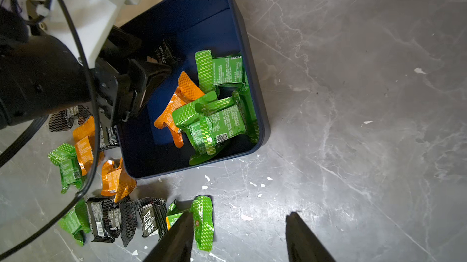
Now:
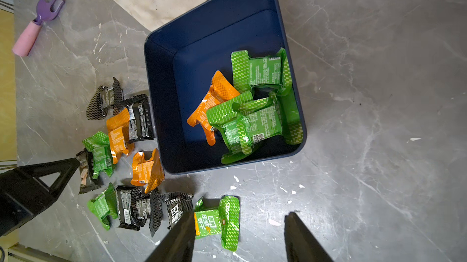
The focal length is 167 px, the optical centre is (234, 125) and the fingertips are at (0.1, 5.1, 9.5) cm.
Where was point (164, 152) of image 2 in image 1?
[132, 157]
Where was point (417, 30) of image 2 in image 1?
[361, 19]
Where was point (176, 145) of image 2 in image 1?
[145, 149]
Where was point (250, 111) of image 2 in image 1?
[213, 111]
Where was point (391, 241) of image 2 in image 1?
[354, 223]
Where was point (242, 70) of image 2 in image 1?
[206, 70]
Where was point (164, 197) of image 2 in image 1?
[136, 204]
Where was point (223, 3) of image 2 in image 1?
[180, 3]
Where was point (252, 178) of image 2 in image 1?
[223, 175]
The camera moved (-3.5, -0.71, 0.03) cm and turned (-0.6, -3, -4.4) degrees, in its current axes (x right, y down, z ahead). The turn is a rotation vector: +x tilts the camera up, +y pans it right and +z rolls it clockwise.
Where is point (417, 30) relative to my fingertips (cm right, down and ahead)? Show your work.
In image 1: (361, 19)
Lens distortion: small
Corrected for the turn = (361, 19) rotated by (0.6, 3, 4.4) degrees = (385, 23)
Parallax in x = 385 - 417 = -32 px
Pixels from centre = 385 - 234 = 151 px
Depth = (focal length · move right - pixels from centre · move ahead) / parallax = (167 · (-3.5) - 151 · 0.03) / (-32) = (-584.5 - 4.53) / (-32) = -589.03 / (-32) = 18.4 cm
Right of the camera ≈ 20.2 cm
Down from the camera ≈ -9.9 cm
Offset = (right, down, depth) - fingertips = (20.2, -9.9, 18.4) - (0.1, 5.1, 9.5) = (20.1, -15.0, 8.9) cm
Would the fingertips close on that exact spot? no
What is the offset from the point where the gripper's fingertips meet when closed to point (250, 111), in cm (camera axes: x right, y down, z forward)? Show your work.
In image 1: (213, 111)
Lens distortion: small
Corrected for the turn = (213, 111) rotated by (0.6, 3, 4.4) degrees = (223, 108)
Parallax in x = 223 - 250 = -27 px
Pixels from centre = 223 - 234 = -11 px
Depth = (focal length · move right - pixels from centre · move ahead) / parallax = (167 · (-3.5) - (-11) · 0.03) / (-27) = (-584.5 - (-0.33)) / (-27) = -584.17 / (-27) = 21.6 cm
Right of the camera = (x - centre x) · depth / focal length = (250 - 234) · 21.6 / 167 = 2.1 cm
Down from the camera = (y - centre y) · depth / focal length = (111 - 125) · 21.6 / 167 = -1.8 cm
Offset = (right, down, depth) - fingertips = (2.1, -1.8, 21.6) - (0.1, 5.1, 9.5) = (2.0, -6.9, 12.1) cm
Would the fingertips close on that exact spot? no
